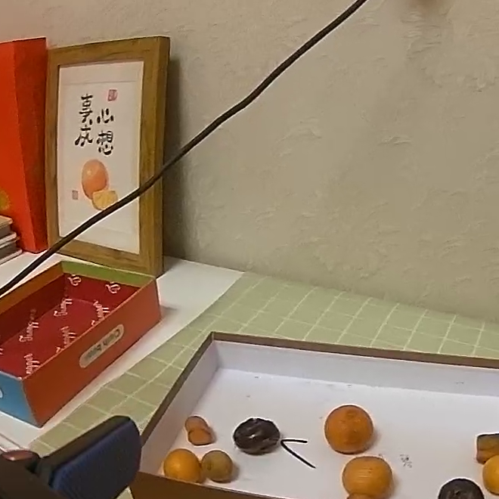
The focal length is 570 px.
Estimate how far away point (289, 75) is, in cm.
68.9
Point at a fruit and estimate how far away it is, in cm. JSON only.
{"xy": [349, 426], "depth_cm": 47.3}
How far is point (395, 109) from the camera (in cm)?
65.4
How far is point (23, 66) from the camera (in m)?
0.76
